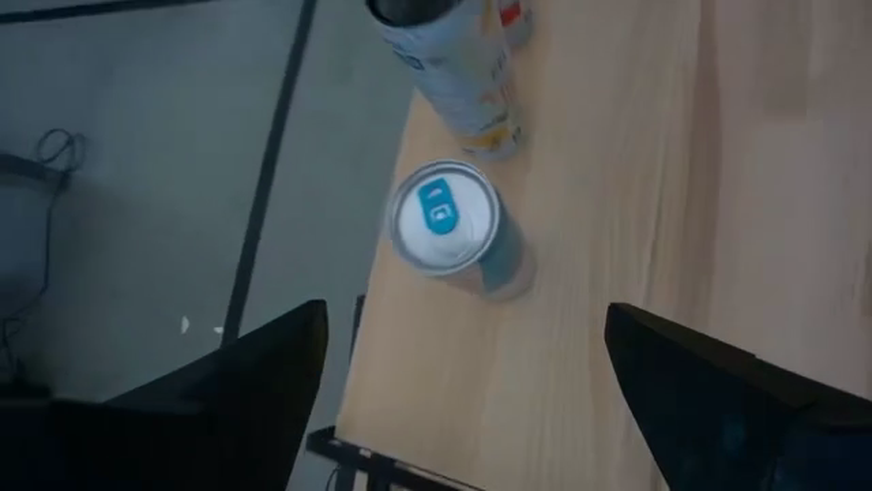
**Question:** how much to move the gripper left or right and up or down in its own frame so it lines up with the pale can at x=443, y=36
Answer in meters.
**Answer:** Shift 0.009 m to the left and 0.079 m up.

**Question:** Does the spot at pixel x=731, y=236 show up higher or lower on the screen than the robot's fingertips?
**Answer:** In the camera image, the spot at pixel x=731, y=236 appears higher than the robot's fingertips.

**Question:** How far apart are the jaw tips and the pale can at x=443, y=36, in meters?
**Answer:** Close to 0.148 m.

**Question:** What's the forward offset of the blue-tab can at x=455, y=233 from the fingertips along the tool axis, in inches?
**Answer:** Roughly 3.4 in ahead of the tips.

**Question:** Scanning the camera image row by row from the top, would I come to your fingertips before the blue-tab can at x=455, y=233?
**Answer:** No.

